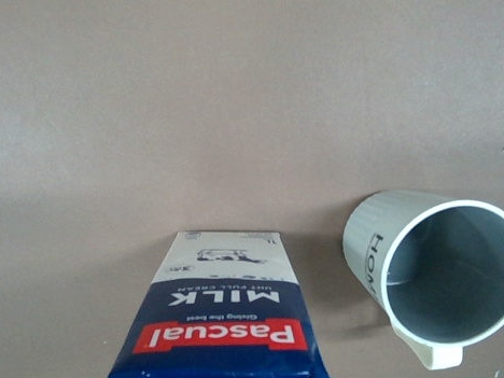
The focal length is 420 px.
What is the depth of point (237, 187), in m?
0.30
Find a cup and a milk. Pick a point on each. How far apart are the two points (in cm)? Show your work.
Cup: at (450, 274), depth ≈ 28.9 cm
Milk: at (220, 338), depth ≈ 13.8 cm
Gap in the image plane ≈ 15.0 cm
Depth gap = 28.9 − 13.8 = 15.1 cm
Distance = √(gap in the image plane² + depth gap²) = √(15.0² + 15.1²) = 21.3 cm
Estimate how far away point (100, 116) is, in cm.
29.1
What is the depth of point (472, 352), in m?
0.34
